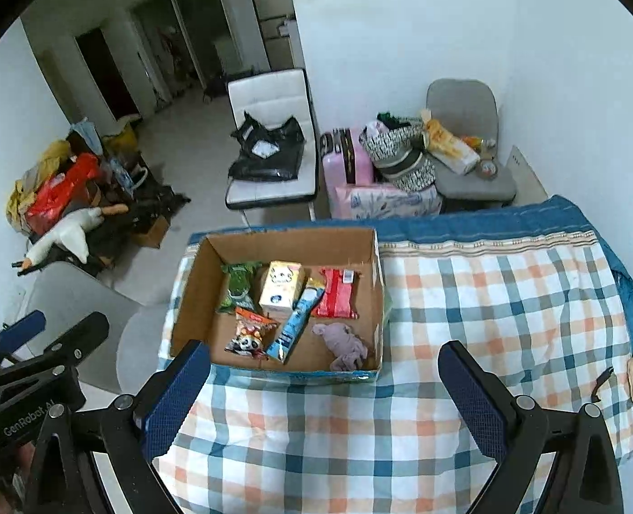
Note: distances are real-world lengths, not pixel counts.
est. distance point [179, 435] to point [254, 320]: 284mm
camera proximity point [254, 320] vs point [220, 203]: point [254, 320]
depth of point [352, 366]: 409mm
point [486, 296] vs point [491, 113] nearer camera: point [486, 296]
